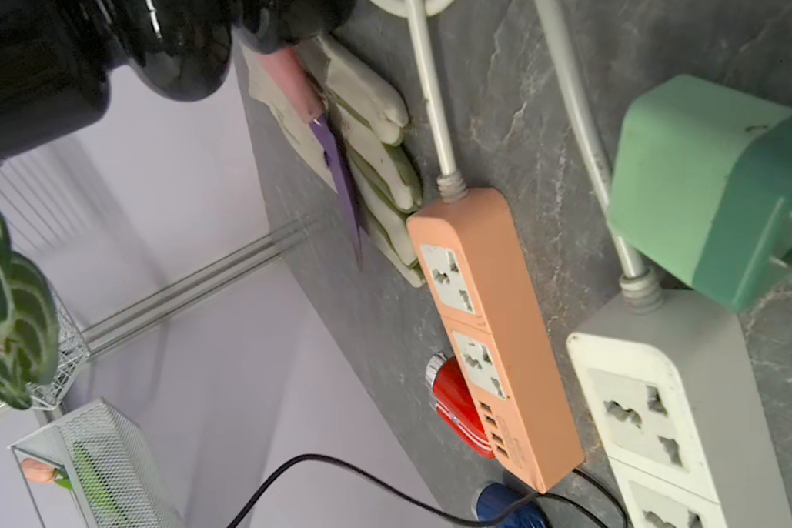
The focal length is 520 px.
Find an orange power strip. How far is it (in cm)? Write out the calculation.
Position in the image: (492, 339)
Endpoints: (453, 200), (545, 488)
Size in pixels = √((545 - 453)² + (488 - 200)²) = 302 px
Real size ≈ 15.3 cm
Depth = focal length × real size / size in pixels = 520 × 15.3 / 302 = 26.3 cm
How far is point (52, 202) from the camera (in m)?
0.559
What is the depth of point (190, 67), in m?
0.233
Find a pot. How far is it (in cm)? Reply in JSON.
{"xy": [21, 28], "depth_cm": 19.0}
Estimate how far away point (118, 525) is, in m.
0.621
